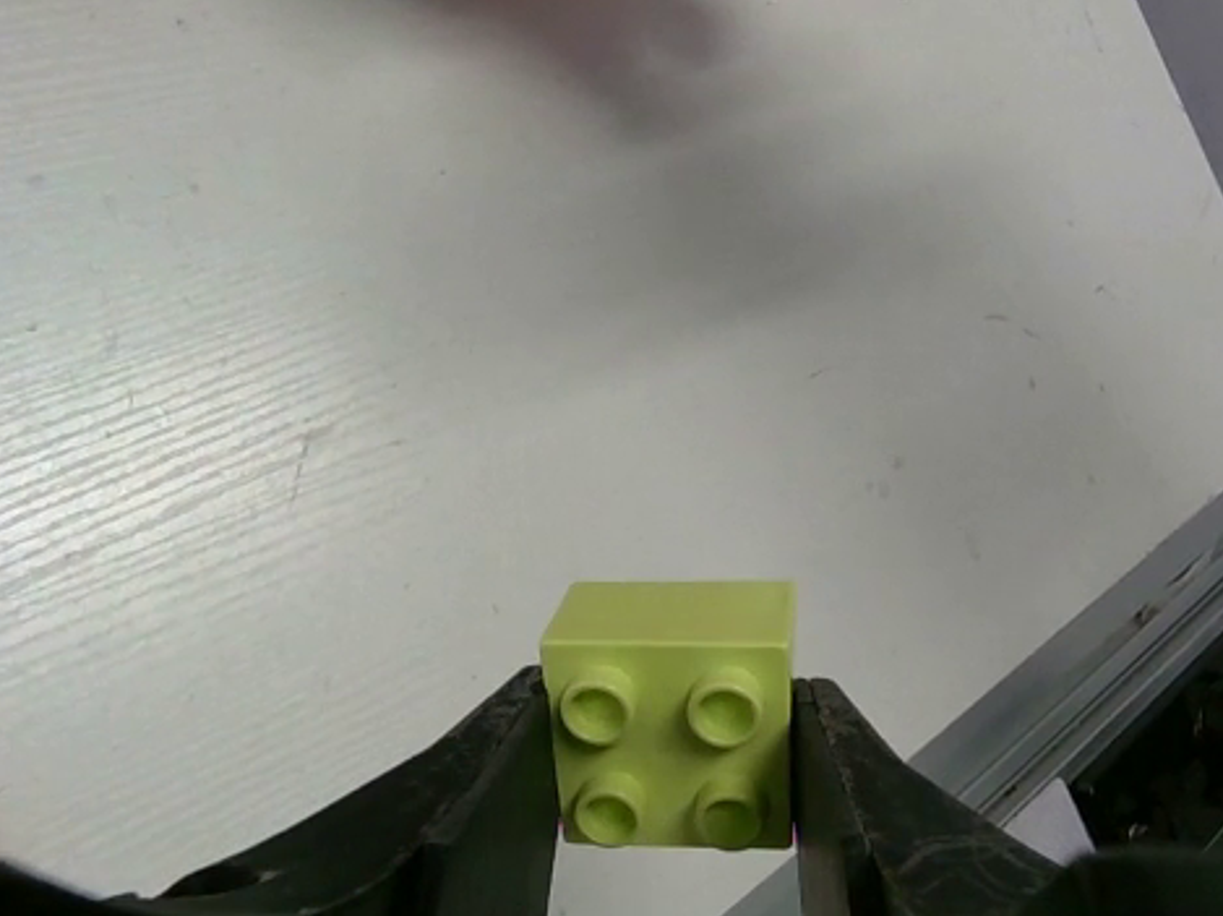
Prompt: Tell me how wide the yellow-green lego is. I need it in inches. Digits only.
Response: 1.2

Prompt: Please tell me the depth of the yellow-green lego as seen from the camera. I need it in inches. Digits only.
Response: 5.1

